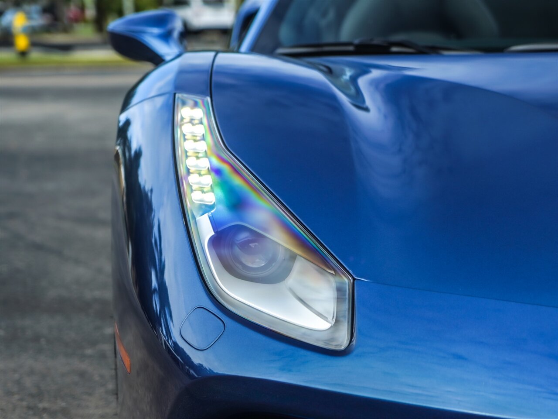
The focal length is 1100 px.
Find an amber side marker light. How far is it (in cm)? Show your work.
Location: (122, 350)
Endpoints: (114, 322), (129, 372)
Size in the image = sqrt((129 - 114)^2 + (372 - 322)^2) = 52 px
Physical size ≈ 9.7 cm
Depth = focal length * physical size / size in the image = 1100 * 9.7 / 52 = 205.2 cm
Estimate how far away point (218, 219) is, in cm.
201.9
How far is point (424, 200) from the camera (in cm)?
205.6
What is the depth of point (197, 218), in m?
2.021
